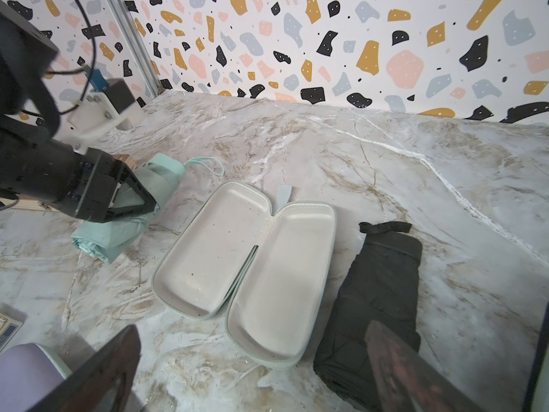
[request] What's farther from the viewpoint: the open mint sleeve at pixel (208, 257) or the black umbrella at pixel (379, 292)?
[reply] open mint sleeve
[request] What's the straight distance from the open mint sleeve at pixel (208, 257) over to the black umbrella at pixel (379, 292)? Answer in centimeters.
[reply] 19
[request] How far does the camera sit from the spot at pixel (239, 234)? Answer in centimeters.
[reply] 31
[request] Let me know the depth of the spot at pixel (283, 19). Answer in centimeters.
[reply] 46
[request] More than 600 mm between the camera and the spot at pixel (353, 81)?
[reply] No.
